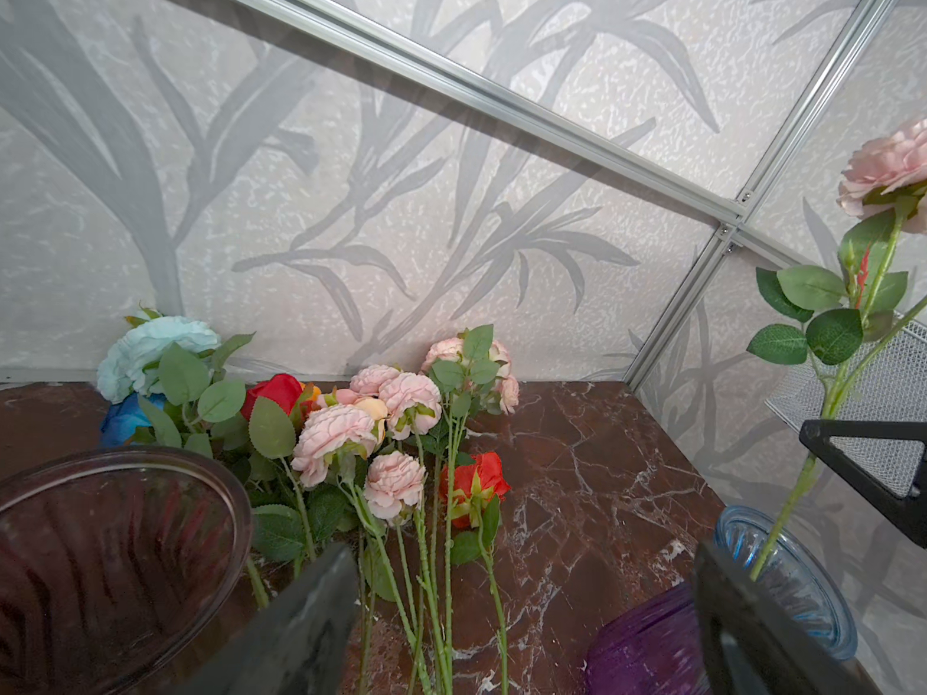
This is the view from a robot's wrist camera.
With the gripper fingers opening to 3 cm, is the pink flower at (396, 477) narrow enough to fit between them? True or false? false
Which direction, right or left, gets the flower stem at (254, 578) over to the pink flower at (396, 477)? right
